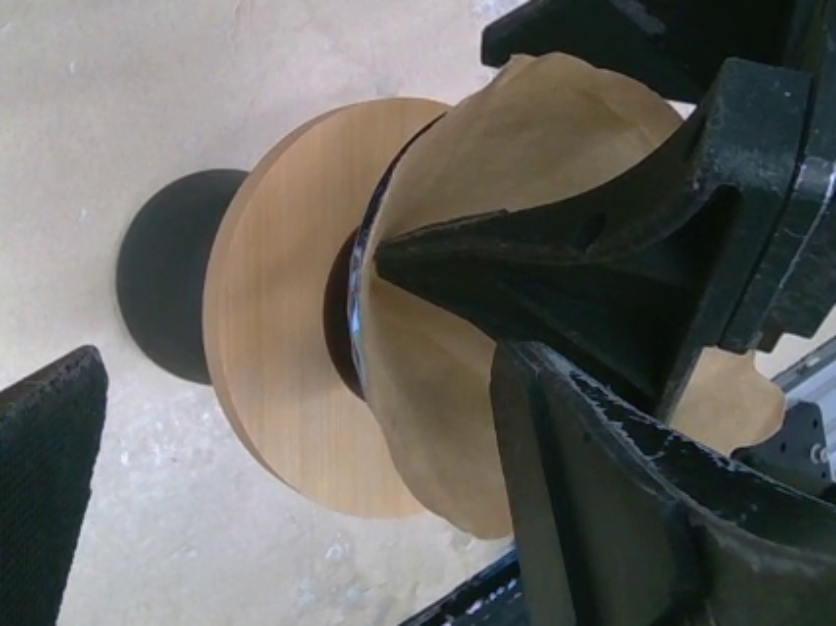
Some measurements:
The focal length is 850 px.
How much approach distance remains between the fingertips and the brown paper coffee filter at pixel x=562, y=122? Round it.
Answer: Still 6 cm.
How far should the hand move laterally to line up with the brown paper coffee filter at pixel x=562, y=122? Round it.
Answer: 5 cm to the right or so.
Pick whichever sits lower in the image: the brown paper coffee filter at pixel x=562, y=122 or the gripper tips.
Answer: In the image, the gripper tips appear lower than the brown paper coffee filter at pixel x=562, y=122.
